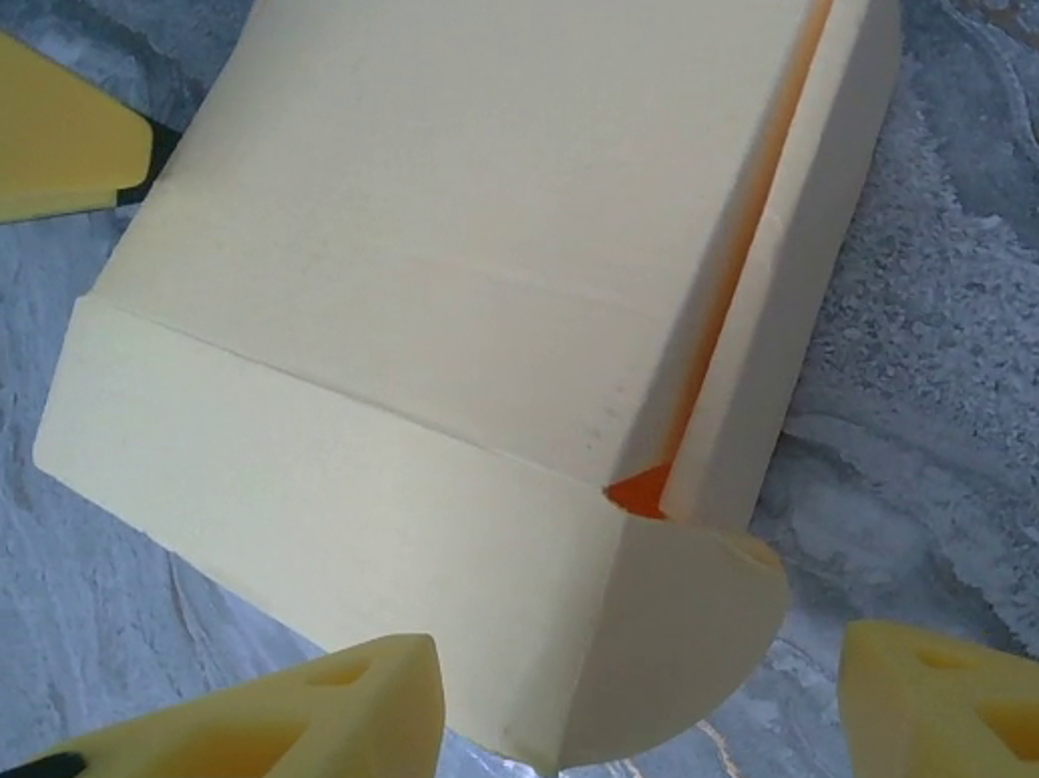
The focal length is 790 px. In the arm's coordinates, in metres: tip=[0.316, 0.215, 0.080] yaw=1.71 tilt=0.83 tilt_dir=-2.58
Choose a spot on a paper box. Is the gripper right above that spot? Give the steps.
Paper box: pixel (437, 344)
Going straight down, the gripper lands at: (723, 649)
Gap right in the image ≈ -0.039 m
Gap up in the image ≈ 0.049 m
Image right, in the arm's axes = (cos(yaw), sin(yaw)) = (cos(1.71), sin(1.71)) = (-0.139, 0.990)
Image up, in the arm's axes = (-sin(yaw), cos(yaw)) = (-0.990, -0.139)
Move = gap right × image right + gap up × image up = -0.039 × (-0.139, 0.990) + 0.049 × (-0.990, -0.139) = (-0.043, -0.045) m
New position = tip + move = (0.316, 0.215) + (-0.043, -0.045) = (0.273, 0.170) m
Distance to move = √((-0.043)² + (-0.045)²) = 0.062 m
Lined up (within 0.02 m)? 0.062 ≥ 0.02, so no
